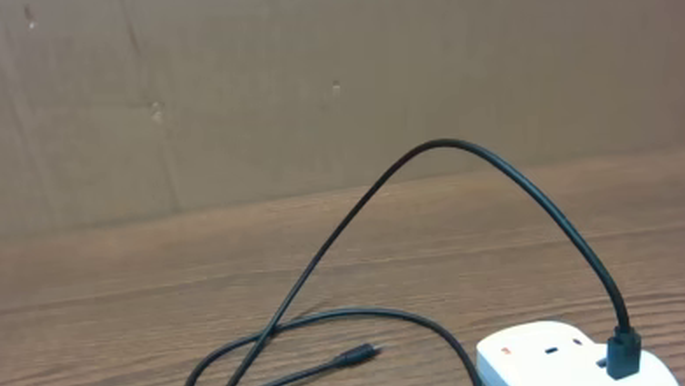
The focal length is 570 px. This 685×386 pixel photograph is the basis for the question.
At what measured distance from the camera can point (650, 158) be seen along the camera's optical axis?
60.0 cm

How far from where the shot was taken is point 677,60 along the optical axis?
1.995 ft

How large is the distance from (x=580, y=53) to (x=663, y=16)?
83 millimetres

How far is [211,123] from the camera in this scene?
1.999 ft

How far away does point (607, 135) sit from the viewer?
636mm

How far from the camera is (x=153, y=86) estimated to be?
59.3 centimetres

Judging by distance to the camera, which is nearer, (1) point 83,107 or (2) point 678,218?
(2) point 678,218

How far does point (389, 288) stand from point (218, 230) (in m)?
0.220

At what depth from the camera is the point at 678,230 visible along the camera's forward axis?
0.468 meters

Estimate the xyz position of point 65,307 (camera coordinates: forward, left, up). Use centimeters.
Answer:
(48.2, 24.4, -10.1)

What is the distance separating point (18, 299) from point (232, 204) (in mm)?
238

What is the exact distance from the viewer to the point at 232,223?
59.2cm

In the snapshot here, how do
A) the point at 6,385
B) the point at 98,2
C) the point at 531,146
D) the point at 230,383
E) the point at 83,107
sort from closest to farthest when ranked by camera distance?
the point at 230,383
the point at 6,385
the point at 98,2
the point at 83,107
the point at 531,146

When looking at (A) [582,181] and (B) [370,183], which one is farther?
(B) [370,183]

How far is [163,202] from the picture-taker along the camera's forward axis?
64.0 cm

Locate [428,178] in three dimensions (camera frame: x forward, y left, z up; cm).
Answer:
(62.8, -9.2, 1.5)

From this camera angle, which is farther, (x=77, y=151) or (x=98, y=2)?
(x=77, y=151)

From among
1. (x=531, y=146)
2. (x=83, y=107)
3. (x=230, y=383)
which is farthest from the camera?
(x=531, y=146)

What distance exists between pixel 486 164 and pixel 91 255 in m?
0.431

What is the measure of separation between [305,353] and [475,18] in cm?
38.0

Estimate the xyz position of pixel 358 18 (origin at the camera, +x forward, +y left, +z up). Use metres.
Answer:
(0.578, -0.015, 0.172)

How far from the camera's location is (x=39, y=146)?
1.999 feet

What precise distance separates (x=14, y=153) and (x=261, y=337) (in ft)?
1.312
